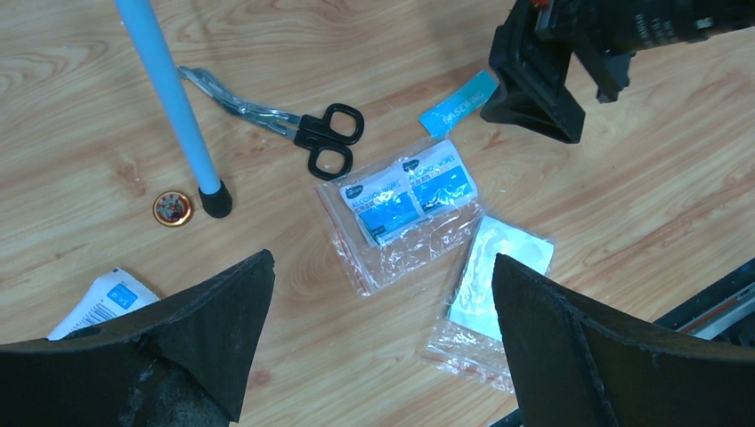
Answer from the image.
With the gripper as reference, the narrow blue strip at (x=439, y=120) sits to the right.
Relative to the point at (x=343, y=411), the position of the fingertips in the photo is higher.
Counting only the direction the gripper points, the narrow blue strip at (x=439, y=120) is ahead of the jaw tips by 18.1 cm.
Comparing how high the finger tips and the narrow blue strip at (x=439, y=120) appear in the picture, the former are lower.
